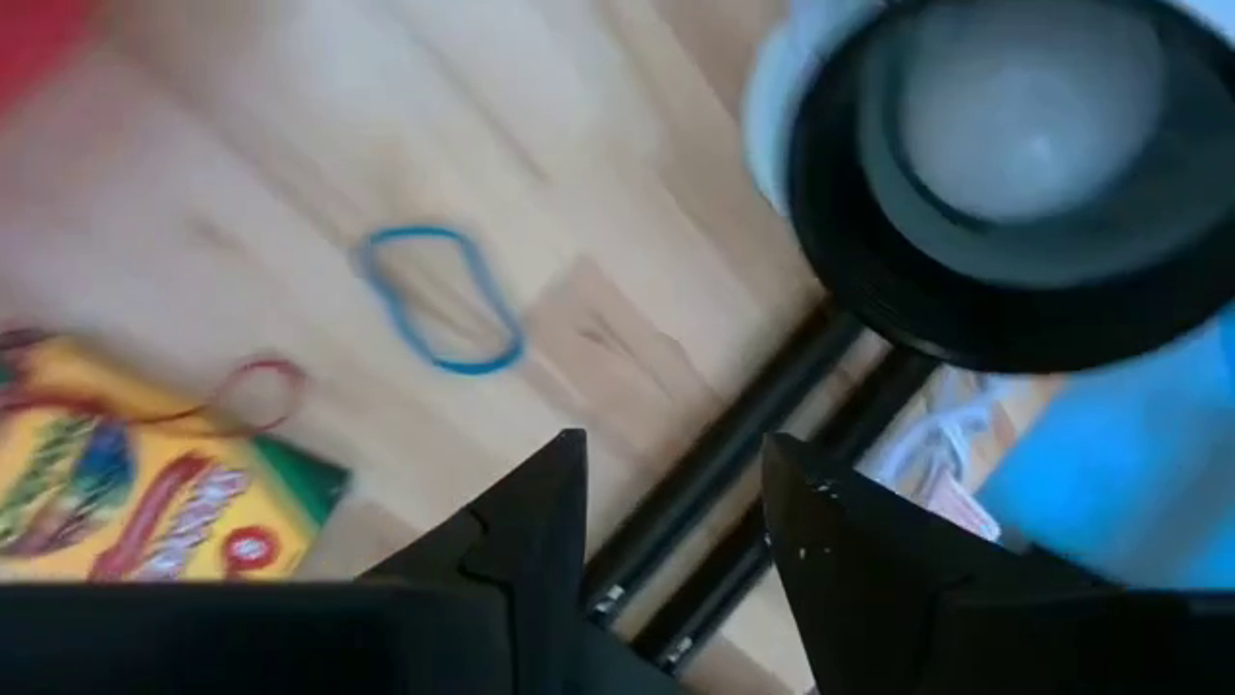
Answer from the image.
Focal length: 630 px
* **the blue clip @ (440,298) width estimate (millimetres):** 42
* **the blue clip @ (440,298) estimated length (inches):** 2.6
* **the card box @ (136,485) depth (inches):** 8.1
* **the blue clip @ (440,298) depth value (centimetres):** 24.2
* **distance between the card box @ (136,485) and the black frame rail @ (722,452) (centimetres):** 22.8
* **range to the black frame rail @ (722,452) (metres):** 0.296
